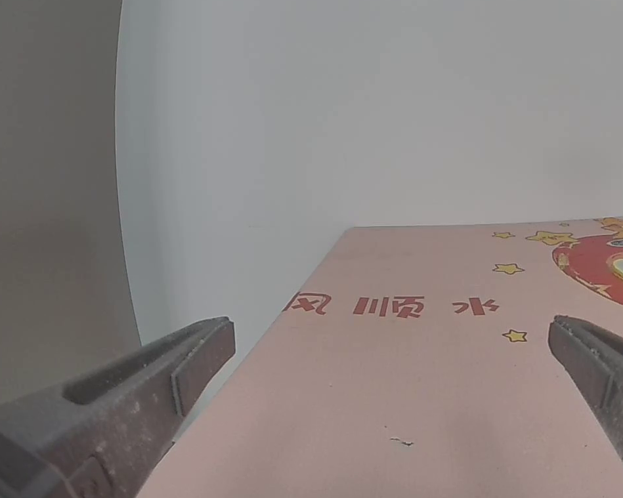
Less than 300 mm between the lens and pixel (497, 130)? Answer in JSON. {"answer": false}
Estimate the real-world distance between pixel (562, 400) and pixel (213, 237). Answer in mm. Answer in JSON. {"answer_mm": 678}
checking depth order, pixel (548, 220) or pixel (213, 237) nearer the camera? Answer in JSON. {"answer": "pixel (548, 220)"}
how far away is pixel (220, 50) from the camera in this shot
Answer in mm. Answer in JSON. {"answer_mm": 621}
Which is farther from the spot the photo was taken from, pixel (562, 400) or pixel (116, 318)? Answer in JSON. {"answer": "pixel (116, 318)"}
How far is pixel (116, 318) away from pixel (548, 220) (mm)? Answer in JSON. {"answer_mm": 811}
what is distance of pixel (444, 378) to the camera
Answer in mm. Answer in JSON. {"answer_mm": 220}
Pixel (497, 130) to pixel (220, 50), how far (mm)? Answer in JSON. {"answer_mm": 575}
